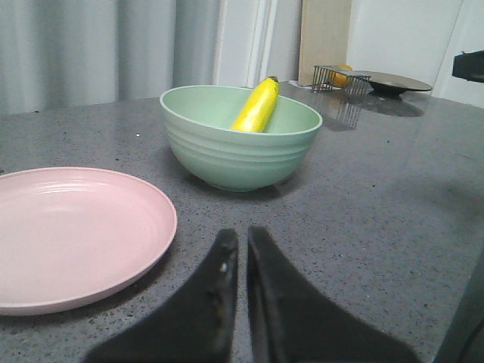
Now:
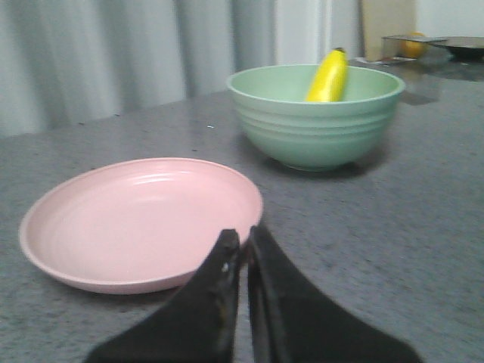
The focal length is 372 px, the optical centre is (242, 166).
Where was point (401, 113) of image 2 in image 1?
[319, 140]
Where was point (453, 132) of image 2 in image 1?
[361, 163]
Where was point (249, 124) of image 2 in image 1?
[173, 142]
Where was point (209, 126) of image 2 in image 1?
[136, 134]
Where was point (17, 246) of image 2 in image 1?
out of view
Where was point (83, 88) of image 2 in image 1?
[2, 80]
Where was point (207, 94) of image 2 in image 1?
[140, 100]
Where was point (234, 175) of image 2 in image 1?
[153, 191]
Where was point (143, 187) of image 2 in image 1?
[55, 195]
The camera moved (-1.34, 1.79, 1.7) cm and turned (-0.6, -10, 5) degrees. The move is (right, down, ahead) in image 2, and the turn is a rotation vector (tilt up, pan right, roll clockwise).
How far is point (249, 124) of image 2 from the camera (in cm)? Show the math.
In image 1: (173, 142)
Lens distortion: small
Without the rotation = (173, 142) rotated by (0.6, 10, -5) degrees = (237, 142)
Disparity in y = 142 - 124 = 18 px
Pixels from centre = 142 - 166 = -24 px
Depth = (focal length * move down - pixels from centre * move ahead) / disparity = (372 * 1.79 - (-24) * 1.7) / 18 = (665.88 - (-40.8)) / 18 = 706.68 / 18 = 39.3 cm
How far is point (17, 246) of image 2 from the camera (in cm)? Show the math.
In image 1: out of view, so can't triangulate
Depth ≈ 31.8 cm
